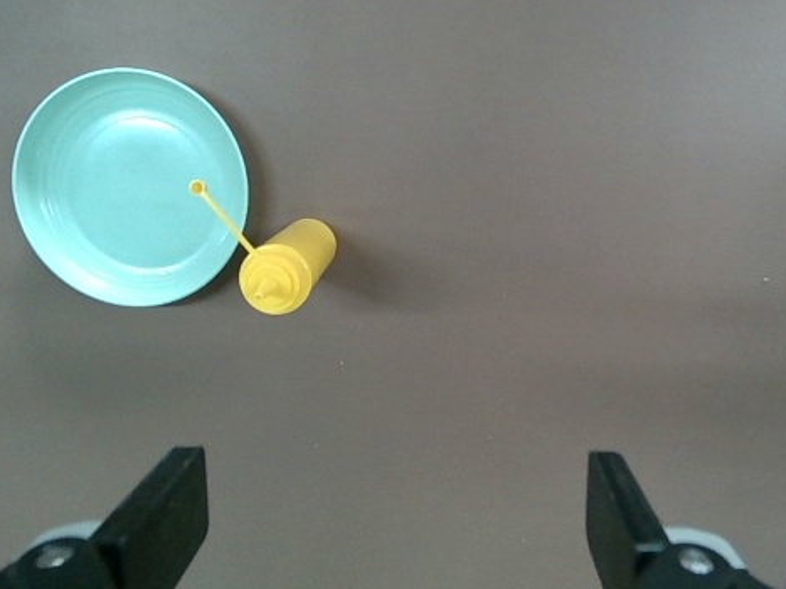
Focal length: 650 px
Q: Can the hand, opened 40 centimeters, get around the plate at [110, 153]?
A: yes
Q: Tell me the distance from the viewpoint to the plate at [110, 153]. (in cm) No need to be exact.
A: 55 centimeters
